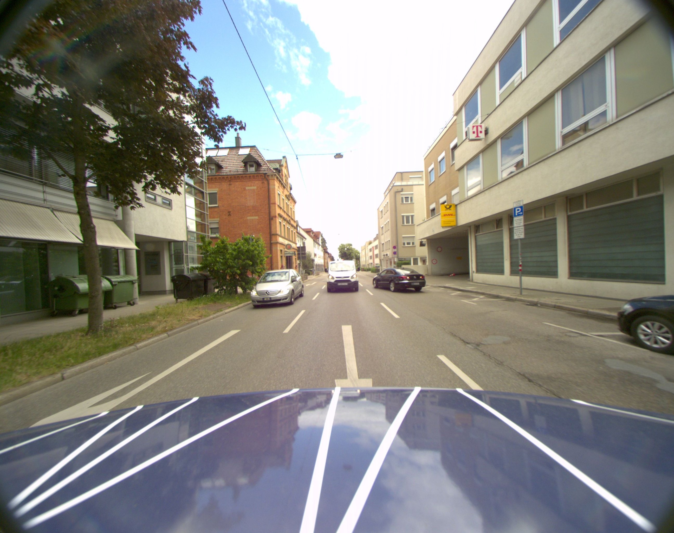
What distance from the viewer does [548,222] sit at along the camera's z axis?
1073 cm

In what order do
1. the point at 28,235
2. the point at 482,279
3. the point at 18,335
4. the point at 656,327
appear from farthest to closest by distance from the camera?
the point at 482,279 → the point at 28,235 → the point at 18,335 → the point at 656,327

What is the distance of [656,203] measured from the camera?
23.3 ft

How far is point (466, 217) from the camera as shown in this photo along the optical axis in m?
16.0

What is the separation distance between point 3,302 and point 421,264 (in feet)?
104

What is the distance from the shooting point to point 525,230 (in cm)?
975

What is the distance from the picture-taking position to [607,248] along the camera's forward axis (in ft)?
27.4

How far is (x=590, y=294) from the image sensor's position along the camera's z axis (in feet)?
29.5

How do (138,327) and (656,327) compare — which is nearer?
(656,327)

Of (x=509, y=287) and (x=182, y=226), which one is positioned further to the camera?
(x=182, y=226)

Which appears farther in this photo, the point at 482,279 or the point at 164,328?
the point at 482,279

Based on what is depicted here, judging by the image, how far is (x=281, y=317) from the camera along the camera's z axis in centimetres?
842

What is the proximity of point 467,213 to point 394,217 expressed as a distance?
15353mm

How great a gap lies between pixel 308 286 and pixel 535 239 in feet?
53.4

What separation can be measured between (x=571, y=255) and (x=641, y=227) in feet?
8.10

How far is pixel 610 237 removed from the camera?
8.26 m

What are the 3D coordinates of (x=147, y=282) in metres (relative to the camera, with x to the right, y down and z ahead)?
(-12.76, 0.91, 15.79)

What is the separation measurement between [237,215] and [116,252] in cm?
1450

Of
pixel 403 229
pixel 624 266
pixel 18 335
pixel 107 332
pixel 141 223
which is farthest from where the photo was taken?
pixel 403 229

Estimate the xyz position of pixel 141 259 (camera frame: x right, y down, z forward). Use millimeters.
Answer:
(-13097, -665, 15736)

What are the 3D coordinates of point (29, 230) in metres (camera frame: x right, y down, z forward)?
(-9.78, -1.21, 7.50)

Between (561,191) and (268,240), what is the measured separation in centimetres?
2221

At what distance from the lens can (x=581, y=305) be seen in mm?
8065
